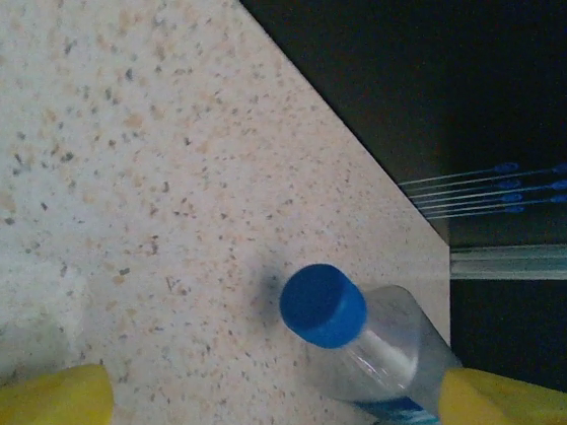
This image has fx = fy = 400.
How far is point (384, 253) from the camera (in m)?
0.317
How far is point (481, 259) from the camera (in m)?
0.548
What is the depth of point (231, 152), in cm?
16.0
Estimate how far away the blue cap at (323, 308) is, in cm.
15.7
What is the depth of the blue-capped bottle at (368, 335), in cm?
18.2
